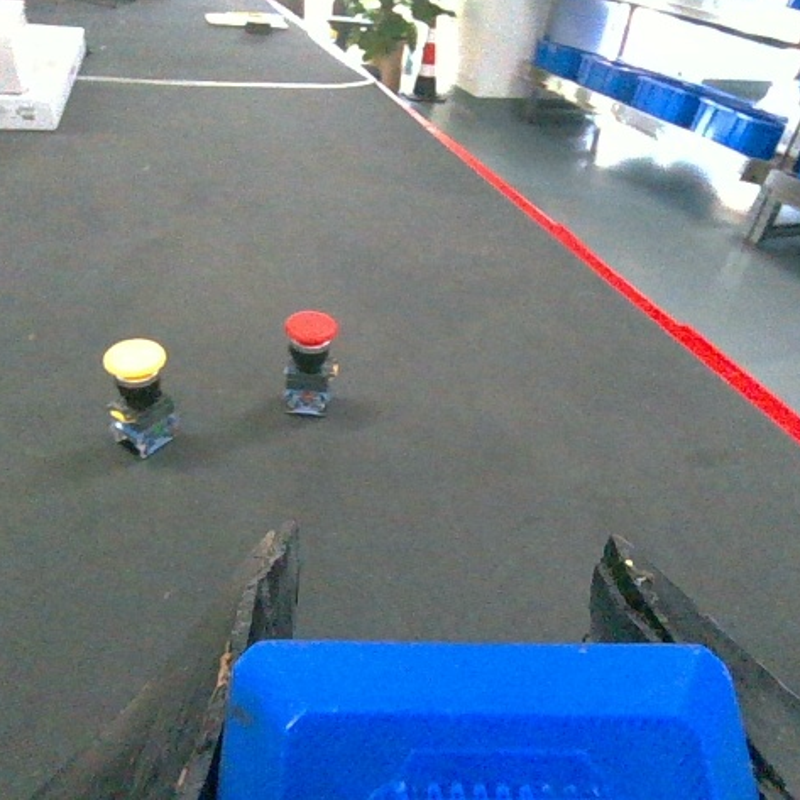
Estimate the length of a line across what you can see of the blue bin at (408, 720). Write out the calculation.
Real size ≈ 4.8 cm
Endpoints: (227, 720), (739, 720)
Size in pixels = 739 - 227 = 512 px
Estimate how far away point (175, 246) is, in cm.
77.3
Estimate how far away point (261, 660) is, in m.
0.07
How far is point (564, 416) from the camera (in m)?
0.59
